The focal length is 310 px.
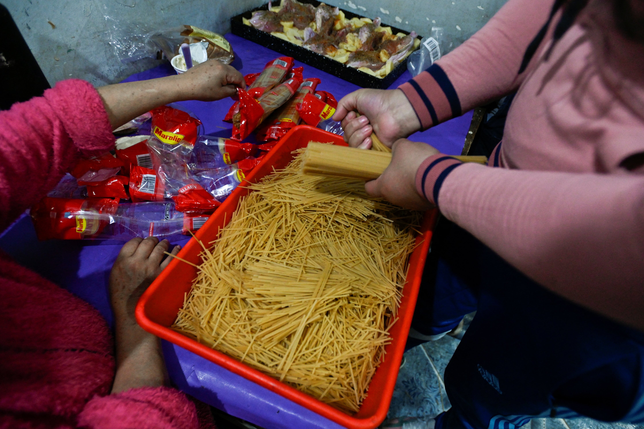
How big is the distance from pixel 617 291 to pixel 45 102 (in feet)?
3.55

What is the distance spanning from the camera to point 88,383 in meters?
0.59

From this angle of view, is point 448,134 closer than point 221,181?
No

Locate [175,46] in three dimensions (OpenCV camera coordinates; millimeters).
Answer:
(-689, -791, 1525)

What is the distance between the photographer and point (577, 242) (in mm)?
370

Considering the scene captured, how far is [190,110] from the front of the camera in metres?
1.36

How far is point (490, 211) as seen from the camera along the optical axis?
1.49 ft

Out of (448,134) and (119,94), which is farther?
(448,134)

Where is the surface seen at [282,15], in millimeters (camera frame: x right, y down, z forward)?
(-233, -1192, 1919)

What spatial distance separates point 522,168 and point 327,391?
56 centimetres

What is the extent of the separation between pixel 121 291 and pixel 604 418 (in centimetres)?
105

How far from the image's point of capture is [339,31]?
1.89 m

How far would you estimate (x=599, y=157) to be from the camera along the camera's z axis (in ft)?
1.48

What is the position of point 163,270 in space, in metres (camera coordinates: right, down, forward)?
(-0.33, 0.12, 0.66)

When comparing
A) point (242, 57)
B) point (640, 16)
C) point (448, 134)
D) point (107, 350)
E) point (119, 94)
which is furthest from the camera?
point (242, 57)

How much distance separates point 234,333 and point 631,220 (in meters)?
0.66

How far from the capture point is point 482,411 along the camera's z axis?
74 centimetres

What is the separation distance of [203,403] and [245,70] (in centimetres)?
151

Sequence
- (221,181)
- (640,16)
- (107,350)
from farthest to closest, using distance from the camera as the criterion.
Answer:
(221,181) > (107,350) > (640,16)

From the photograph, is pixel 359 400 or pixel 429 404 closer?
pixel 359 400

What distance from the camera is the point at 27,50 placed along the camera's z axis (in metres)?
1.02

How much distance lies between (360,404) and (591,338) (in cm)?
42

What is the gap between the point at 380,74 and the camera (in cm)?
161
